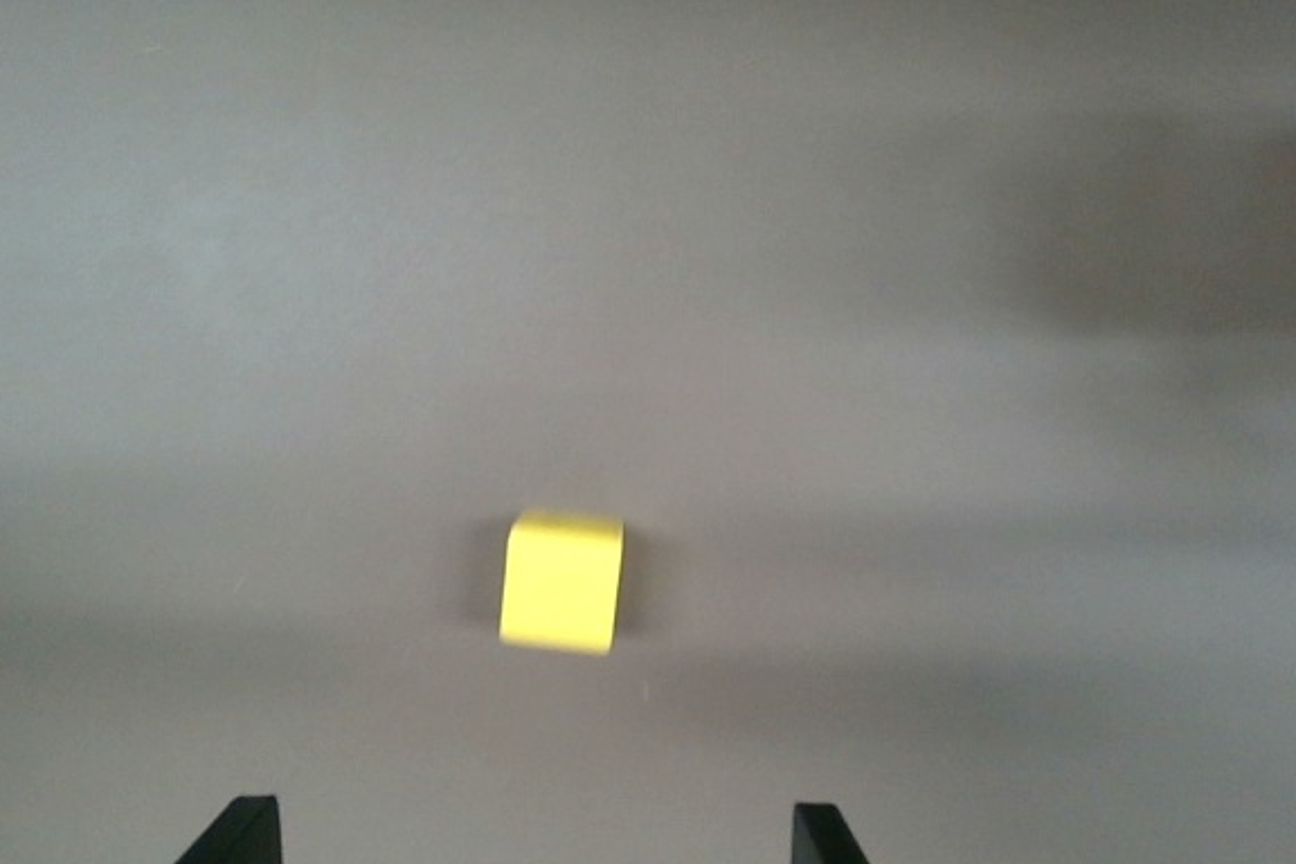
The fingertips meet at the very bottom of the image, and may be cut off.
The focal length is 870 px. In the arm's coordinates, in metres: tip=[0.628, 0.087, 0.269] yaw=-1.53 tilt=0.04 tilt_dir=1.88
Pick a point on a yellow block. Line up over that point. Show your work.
Yellow block: at (563, 583)
Going straight down, the gripper lands at: (593, 579)
Offset right in the image: about -0.013 m
Offset up in the image: about -0.001 m
Image right, in the arm's axes = (cos(yaw), sin(yaw)) = (cos(-1.53), sin(-1.53)) = (0.041, -0.999)
Image up, in the arm's axes = (-sin(yaw), cos(yaw)) = (0.999, 0.041)
Move = offset right * image right + offset up * image up = -0.013 * (0.041, -0.999) + (-0.001) * (0.999, 0.041) = (-0.002, 0.013) m
New position = tip + move = (0.628, 0.087) + (-0.002, 0.013) = (0.626, 0.100) m
Length of the move = sqrt((-0.002)^2 + 0.013^2) = 0.013 m
Lined up to begin with (within 0.02 m)? 0.013 < 0.02, so yes
